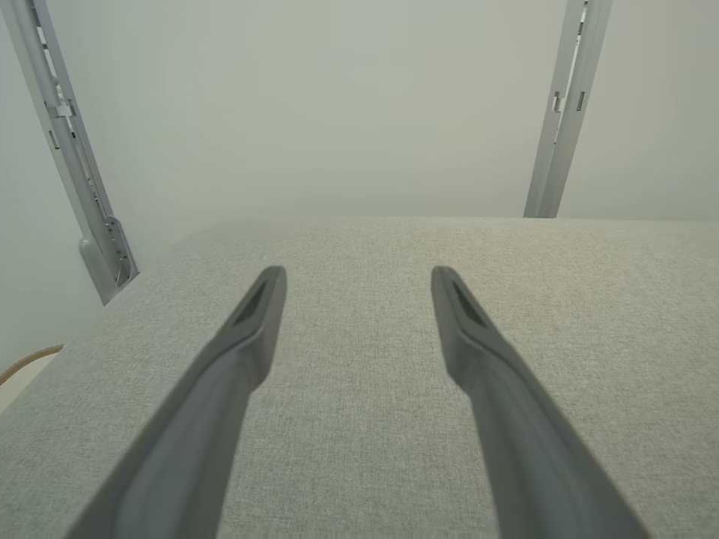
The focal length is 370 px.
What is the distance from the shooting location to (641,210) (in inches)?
31.32

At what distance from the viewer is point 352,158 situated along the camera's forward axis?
76.2 centimetres

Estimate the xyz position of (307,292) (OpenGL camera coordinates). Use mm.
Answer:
(-50, -22, -352)

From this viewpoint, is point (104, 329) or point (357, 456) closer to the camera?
point (357, 456)

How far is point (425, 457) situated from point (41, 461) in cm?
24.1

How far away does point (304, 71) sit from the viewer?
67.7 cm

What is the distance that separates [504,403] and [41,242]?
0.828 m

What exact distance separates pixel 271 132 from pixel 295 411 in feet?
2.096

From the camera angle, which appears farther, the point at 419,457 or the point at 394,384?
the point at 394,384

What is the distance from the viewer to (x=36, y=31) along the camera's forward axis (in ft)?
1.993

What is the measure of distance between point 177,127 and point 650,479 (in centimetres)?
87.2

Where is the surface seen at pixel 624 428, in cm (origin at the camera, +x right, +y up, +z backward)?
(16.4, -9.9, -23.1)

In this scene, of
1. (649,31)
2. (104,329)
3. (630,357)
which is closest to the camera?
(630,357)

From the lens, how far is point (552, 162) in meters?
0.752

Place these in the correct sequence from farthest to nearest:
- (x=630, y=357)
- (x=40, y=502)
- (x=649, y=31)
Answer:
(x=649, y=31)
(x=630, y=357)
(x=40, y=502)

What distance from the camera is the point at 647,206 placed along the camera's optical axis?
2.596 feet

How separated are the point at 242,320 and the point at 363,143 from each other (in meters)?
0.716

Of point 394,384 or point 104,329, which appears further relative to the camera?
point 104,329

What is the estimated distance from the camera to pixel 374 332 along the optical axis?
30.0 cm

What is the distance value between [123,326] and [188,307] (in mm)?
61

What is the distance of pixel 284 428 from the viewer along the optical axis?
0.768 ft

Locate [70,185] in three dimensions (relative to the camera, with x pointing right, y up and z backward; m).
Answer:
(-0.583, 0.170, -0.690)

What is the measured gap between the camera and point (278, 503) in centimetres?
20.0
